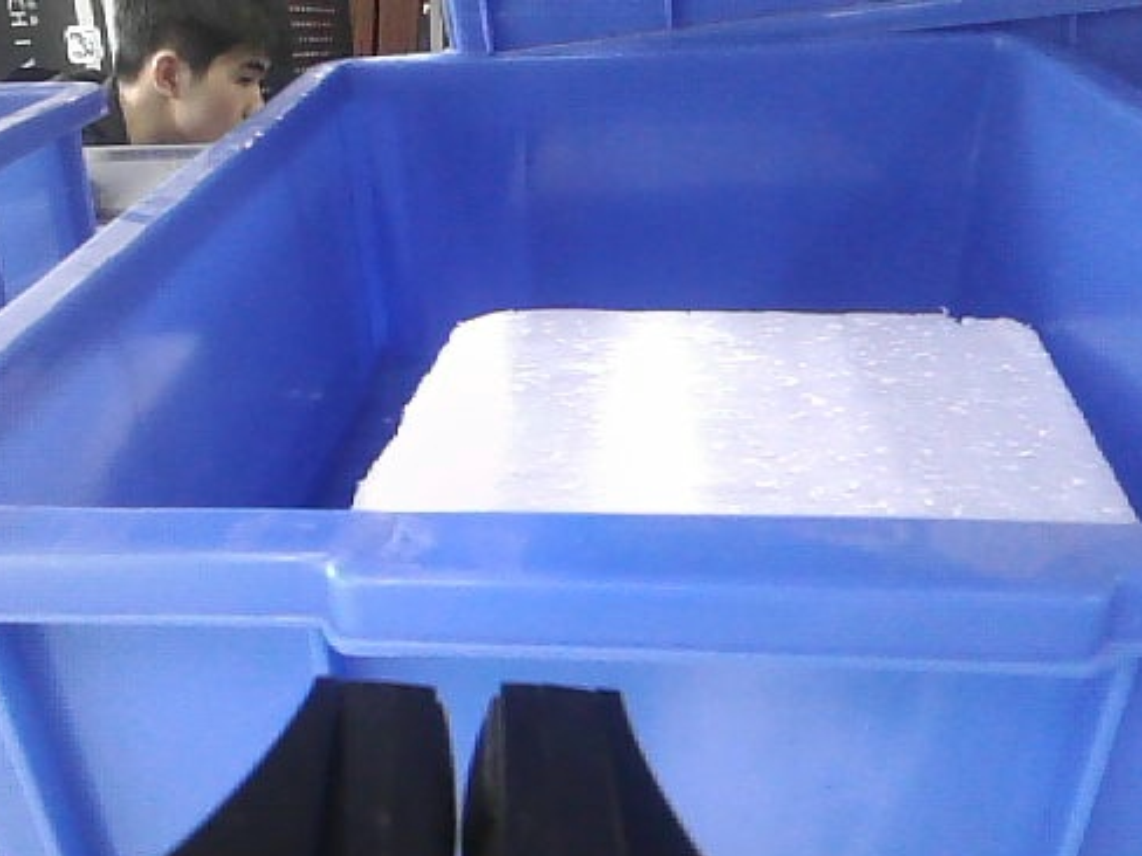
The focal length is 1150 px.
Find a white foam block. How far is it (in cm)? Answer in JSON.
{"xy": [895, 415], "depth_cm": 41.1}
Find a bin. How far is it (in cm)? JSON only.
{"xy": [99, 536], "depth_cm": 19.6}
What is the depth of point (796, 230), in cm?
60.1
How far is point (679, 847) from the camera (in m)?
0.092
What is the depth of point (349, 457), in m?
0.575
